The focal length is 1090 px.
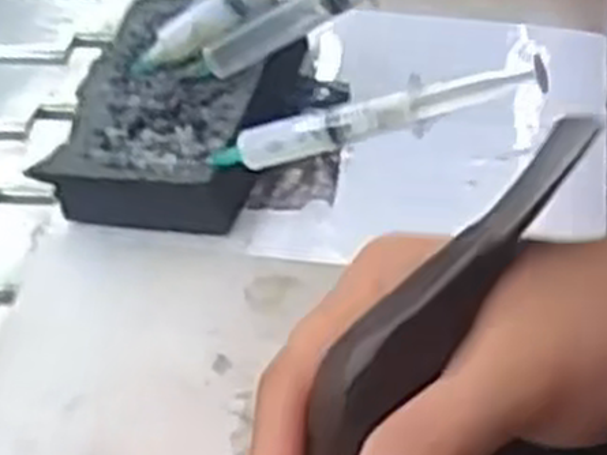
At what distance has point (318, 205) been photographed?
0.507 metres

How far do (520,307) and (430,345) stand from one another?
0.029 metres

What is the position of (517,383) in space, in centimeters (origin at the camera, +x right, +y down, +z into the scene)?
(5.2, 3.8, 26.2)

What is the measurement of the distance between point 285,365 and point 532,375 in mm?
66

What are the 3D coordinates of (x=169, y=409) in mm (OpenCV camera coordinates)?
(-49, 71, 448)

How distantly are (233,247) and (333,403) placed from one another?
21.4cm

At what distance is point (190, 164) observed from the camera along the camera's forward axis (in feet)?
1.615

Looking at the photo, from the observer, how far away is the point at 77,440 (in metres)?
0.443

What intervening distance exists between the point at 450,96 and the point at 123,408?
0.177 metres

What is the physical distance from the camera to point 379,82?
56.8cm

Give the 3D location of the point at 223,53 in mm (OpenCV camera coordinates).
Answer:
(-34, -79, 513)

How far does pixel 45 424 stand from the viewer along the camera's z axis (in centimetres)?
45.2

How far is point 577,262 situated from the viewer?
0.285 m

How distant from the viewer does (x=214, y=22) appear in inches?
20.46

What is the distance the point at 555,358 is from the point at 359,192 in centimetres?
25.0

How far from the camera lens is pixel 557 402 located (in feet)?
0.871

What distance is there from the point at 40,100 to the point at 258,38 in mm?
209

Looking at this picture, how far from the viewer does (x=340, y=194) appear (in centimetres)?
50.8
